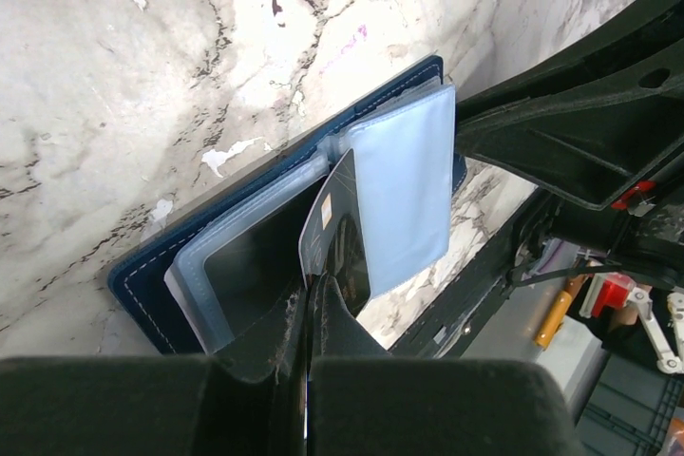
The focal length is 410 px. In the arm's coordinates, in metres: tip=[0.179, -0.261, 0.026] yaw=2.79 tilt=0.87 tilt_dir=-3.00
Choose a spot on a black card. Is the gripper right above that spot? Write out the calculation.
Black card: at (331, 241)
Going straight down, the gripper lands at: (283, 267)
Gap right in the image ≈ 0.016 m
Gap up in the image ≈ 0.009 m
Image right, in the arm's axes = (cos(yaw), sin(yaw)) = (cos(2.79), sin(2.79)) = (-0.939, 0.344)
Image up, in the arm's axes = (-sin(yaw), cos(yaw)) = (-0.344, -0.939)
Move = gap right × image right + gap up × image up = 0.016 × (-0.939, 0.344) + 0.009 × (-0.344, -0.939) = (-0.018, -0.003) m
New position = tip + move = (0.179, -0.261) + (-0.018, -0.003) = (0.161, -0.264) m
Distance to move = √((-0.018)² + (-0.003)²) = 0.018 m
Lined up (within 0.02 m)? 0.018 < 0.02, so yes
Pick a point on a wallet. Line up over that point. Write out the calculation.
Wallet: at (202, 280)
Going straight down, the gripper lands at: (283, 267)
Gap right in the image ≈ -0.038 m
Gap up in the image ≈ 0.018 m (as if seen from straight overhead; perspective puts the point's pixel below the landing spot)
Image right, in the arm's axes = (cos(yaw), sin(yaw)) = (cos(2.79), sin(2.79)) = (-0.939, 0.344)
Image up, in the arm's axes = (-sin(yaw), cos(yaw)) = (-0.344, -0.939)
Move = gap right × image right + gap up × image up = -0.038 × (-0.939, 0.344) + 0.018 × (-0.344, -0.939) = (0.029, -0.030) m
New position = tip + move = (0.179, -0.261) + (0.029, -0.030) = (0.208, -0.291) m
Distance to move = √(0.029² + (-0.030)²) = 0.042 m
Lined up already (within 0.02 m)? 0.042 ≥ 0.02, so no
